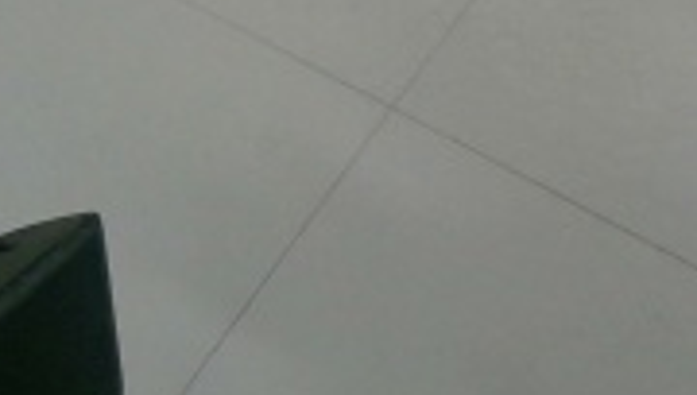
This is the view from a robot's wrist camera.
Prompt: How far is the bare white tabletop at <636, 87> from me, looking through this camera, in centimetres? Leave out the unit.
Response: 18.2

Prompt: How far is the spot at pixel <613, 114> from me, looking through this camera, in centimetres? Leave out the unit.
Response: 18.1

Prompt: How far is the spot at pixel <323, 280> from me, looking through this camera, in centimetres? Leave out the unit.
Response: 18.0

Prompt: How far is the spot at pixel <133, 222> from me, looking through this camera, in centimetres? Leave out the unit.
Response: 19.6

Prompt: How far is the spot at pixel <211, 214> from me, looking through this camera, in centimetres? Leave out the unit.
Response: 19.3

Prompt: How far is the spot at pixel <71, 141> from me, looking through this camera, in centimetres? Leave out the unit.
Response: 20.9

